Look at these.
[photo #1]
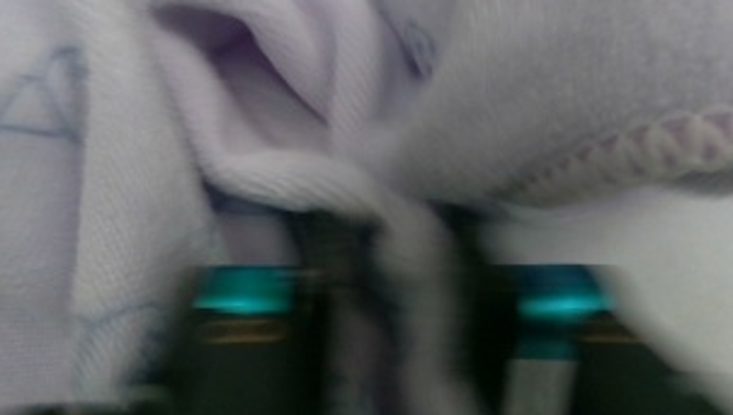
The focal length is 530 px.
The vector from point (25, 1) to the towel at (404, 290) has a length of 12.3 centimeters.
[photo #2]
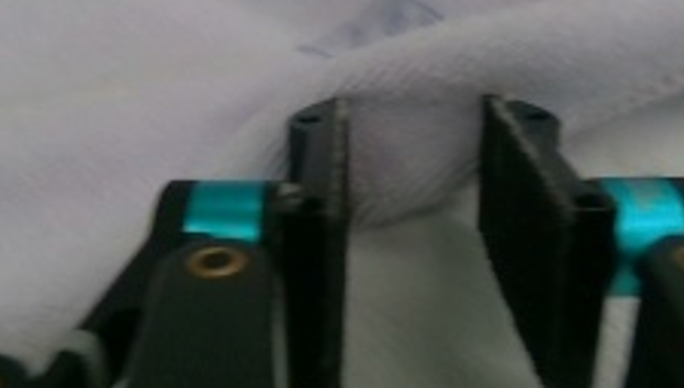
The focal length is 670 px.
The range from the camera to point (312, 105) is 9.7 centimeters.
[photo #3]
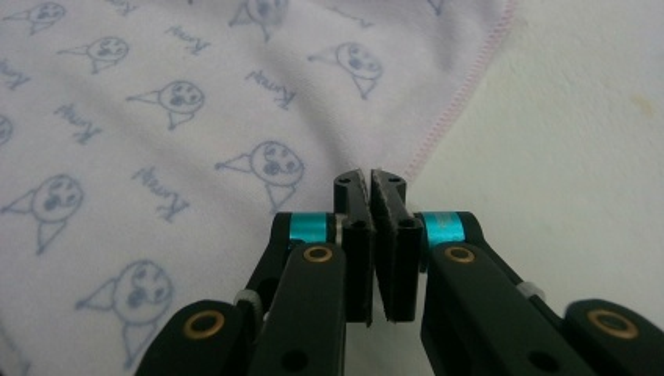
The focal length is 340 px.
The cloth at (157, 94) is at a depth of 13.5 centimeters.
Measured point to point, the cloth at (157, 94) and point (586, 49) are 18.0 centimeters apart.
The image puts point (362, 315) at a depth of 8.0 centimeters.
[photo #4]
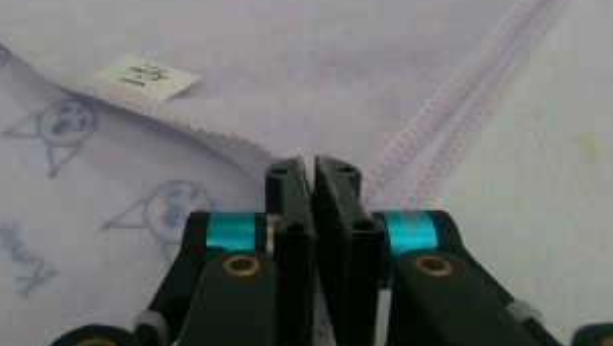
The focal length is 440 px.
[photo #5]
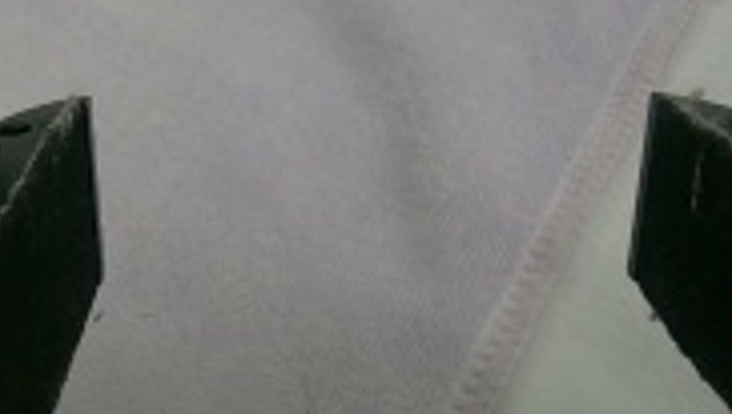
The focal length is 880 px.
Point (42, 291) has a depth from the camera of 8.1 centimeters.
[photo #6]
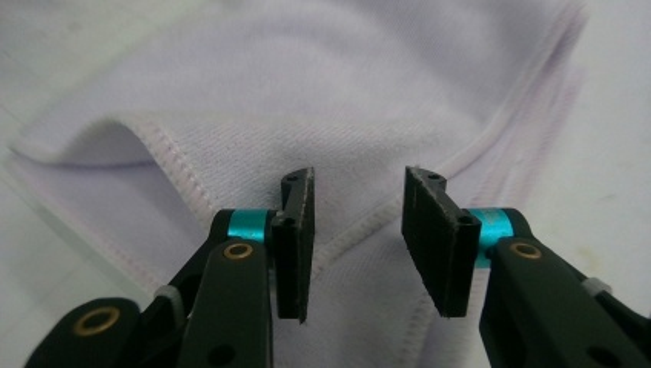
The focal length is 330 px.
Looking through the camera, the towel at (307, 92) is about 17.8 centimeters away.
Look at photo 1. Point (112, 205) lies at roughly 10.8 centimeters from the camera.
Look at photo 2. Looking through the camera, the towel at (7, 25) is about 12.6 centimeters away.
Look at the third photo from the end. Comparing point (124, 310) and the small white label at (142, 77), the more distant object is the small white label at (142, 77).
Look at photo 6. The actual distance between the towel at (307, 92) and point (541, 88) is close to 12.4 centimeters.
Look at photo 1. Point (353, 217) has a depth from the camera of 11.5 centimeters.
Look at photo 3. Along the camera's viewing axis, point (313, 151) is 11.5 centimeters out.
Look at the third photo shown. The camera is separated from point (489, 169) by 12.0 centimeters.
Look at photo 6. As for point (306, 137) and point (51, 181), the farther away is point (51, 181).
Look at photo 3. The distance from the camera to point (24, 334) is 9.3 centimeters.
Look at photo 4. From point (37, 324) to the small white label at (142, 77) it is 8.0 centimeters.
